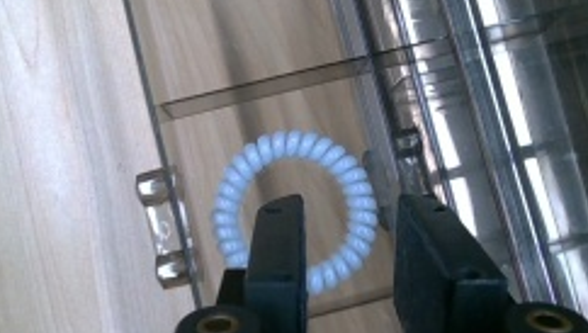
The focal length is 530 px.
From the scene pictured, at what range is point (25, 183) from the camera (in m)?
0.23

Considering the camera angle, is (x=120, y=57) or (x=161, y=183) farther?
(x=120, y=57)

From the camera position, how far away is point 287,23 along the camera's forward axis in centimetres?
25.1

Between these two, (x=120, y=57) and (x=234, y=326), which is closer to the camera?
(x=234, y=326)

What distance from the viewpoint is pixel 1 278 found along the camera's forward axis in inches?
8.92

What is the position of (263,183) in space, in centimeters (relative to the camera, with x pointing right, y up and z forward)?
(-1.4, -0.8, 24.1)

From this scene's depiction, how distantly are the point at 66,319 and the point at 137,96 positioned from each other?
4.05 inches

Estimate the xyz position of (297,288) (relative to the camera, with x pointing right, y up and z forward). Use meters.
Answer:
(0.001, -0.018, 0.075)

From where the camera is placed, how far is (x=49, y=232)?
0.23m

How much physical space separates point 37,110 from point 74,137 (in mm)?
20

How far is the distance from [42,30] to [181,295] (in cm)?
13.4

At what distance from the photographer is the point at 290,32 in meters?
0.25

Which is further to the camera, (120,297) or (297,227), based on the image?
(120,297)

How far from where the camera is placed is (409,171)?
0.19 m

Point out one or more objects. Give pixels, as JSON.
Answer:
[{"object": "pale blue spiral ring", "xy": [278, 147]}]

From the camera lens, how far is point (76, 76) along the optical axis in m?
0.24

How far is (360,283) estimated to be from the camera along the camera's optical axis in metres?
0.24
